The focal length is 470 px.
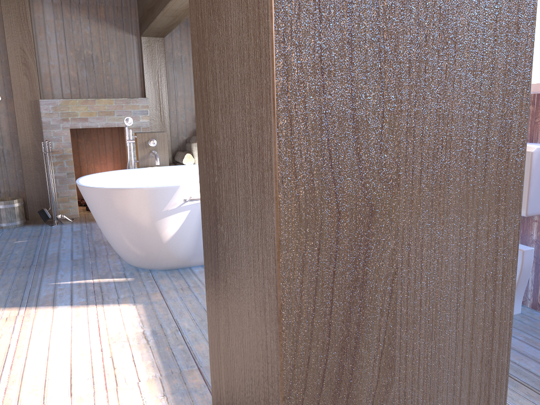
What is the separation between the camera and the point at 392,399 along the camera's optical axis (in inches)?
16.9

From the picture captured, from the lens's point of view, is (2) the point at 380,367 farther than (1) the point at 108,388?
No

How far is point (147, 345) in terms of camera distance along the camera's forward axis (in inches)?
90.5

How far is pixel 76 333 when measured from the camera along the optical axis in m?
2.45

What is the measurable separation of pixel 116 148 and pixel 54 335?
4536 mm

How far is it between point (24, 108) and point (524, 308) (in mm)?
4940

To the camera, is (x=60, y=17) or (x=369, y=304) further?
(x=60, y=17)

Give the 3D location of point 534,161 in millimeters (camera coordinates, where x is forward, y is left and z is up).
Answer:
(2315, -1312, 202)

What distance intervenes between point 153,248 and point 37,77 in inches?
115

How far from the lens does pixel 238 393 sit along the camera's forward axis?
1.67 feet

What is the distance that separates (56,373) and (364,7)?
2.19 m

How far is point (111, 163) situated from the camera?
6607 millimetres

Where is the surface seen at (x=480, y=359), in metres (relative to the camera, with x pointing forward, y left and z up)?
(0.46, -0.21, -0.16)

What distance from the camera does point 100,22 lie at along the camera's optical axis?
5204mm

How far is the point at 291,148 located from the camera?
13.8 inches

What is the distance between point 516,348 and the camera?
2.18 m

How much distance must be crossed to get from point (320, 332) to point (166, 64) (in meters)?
5.59

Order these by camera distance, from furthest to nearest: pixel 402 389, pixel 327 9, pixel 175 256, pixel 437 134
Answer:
pixel 175 256, pixel 402 389, pixel 437 134, pixel 327 9

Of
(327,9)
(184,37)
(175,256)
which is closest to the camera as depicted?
(327,9)

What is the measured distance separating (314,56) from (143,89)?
550cm

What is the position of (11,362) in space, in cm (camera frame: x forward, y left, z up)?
(218, 120, -74)

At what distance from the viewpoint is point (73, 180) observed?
5.17m
